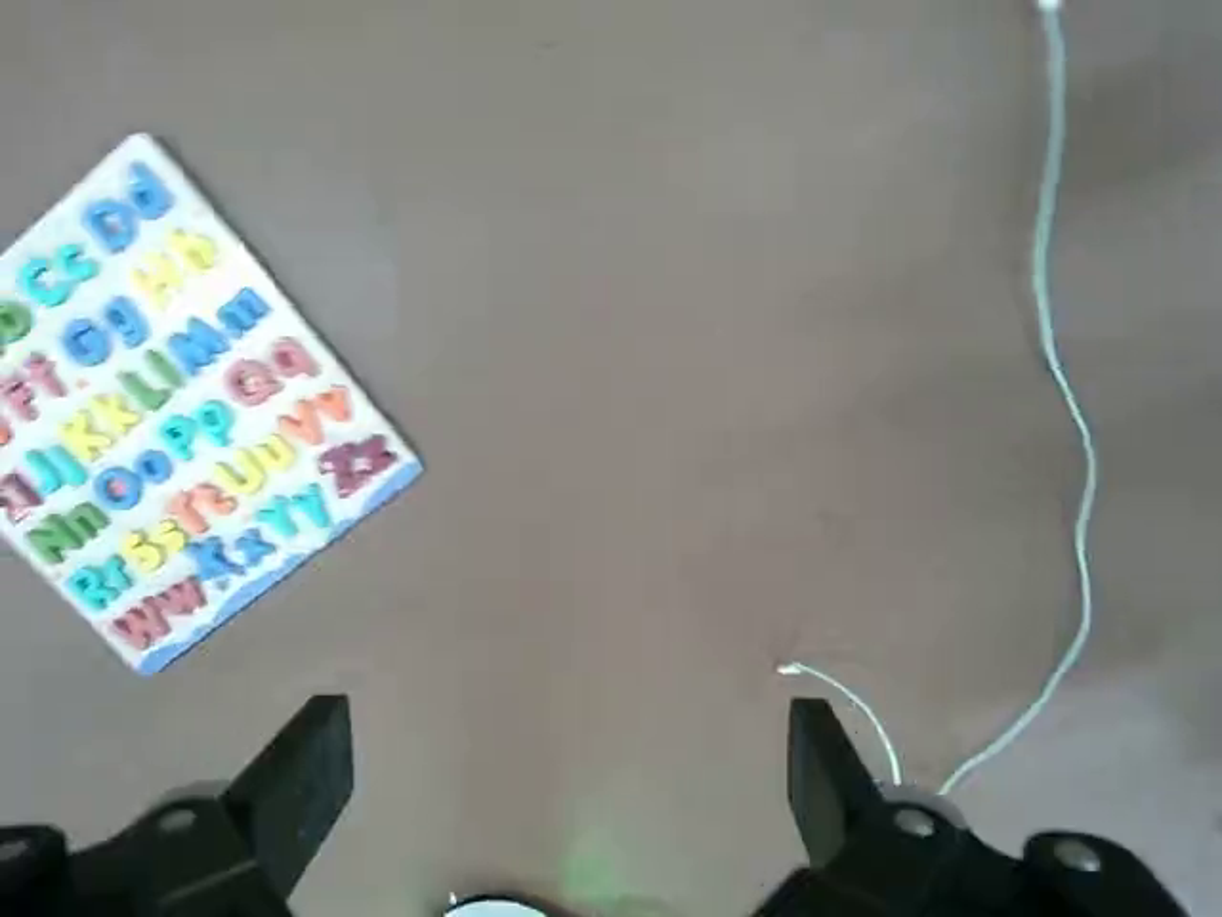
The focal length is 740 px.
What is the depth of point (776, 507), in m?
0.579
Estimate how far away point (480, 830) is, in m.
0.653
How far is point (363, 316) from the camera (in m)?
0.538
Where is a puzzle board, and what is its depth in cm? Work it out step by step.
Location: (182, 402)
Edge pixels: (8, 249), (279, 580)
Apparent size = sqrt((279 - 8)^2 + (580 - 249)^2) = 428 px
Actual size ≈ 30.1 cm
Depth = focal length * actual size / apparent size = 740 * 30.1 / 428 = 52.0 cm
